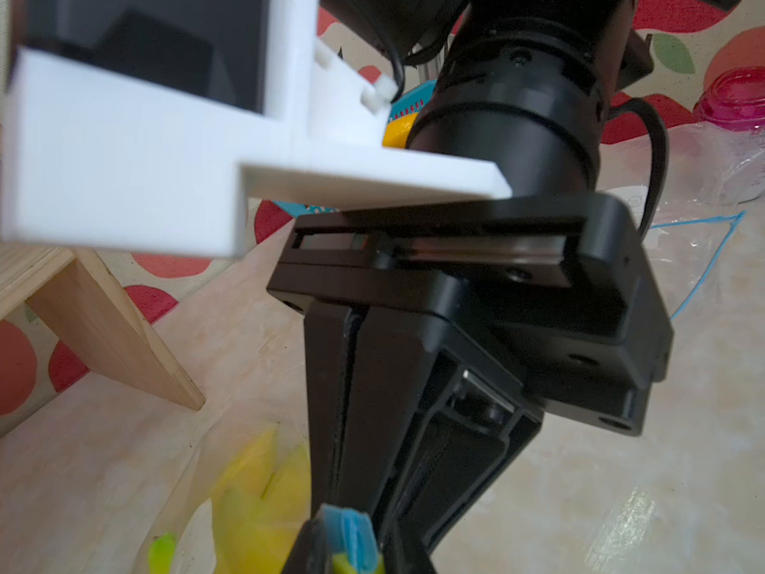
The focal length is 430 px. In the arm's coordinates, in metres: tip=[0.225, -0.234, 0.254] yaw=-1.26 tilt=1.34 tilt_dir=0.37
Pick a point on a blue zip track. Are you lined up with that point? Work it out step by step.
Blue zip track: pixel (355, 527)
Where the gripper would land if lowered vertically: below the picture
Error right in the picture ≈ 0.004 m
Error up in the picture ≈ -0.007 m, after correcting for the viewing angle (in raw pixels, the point is above the landing spot)
Picture right, in the arm's axes = (cos(yaw), sin(yaw)) = (cos(-1.26), sin(-1.26)) = (0.306, -0.952)
Picture up, in the arm's axes = (-sin(yaw), cos(yaw)) = (0.952, 0.306)
Move = error right × picture right + error up × picture up = 0.004 × (0.306, -0.952) + (-0.007) × (0.952, 0.306) = (-0.005, -0.006) m
Target = tip + move = (0.225, -0.234) + (-0.005, -0.006) = (0.220, -0.240) m
Length of the move = √((-0.005)² + (-0.006)²) = 0.008 m
Lined up (within 0.02 m)? 0.008 < 0.02, so yes
